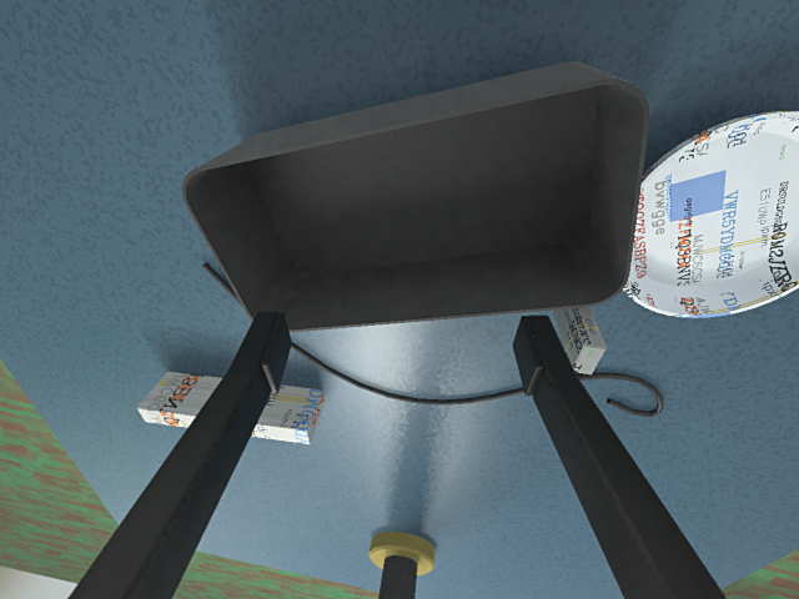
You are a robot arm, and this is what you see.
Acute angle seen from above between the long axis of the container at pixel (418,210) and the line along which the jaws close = 13 degrees
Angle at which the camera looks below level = 53 degrees
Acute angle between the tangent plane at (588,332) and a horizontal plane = 90 degrees
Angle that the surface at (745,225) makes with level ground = 0 degrees
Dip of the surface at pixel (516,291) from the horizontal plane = 90 degrees
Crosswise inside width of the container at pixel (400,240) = 3.8 in
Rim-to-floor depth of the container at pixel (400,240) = 2.5 in
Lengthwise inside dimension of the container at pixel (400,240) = 7.8 in
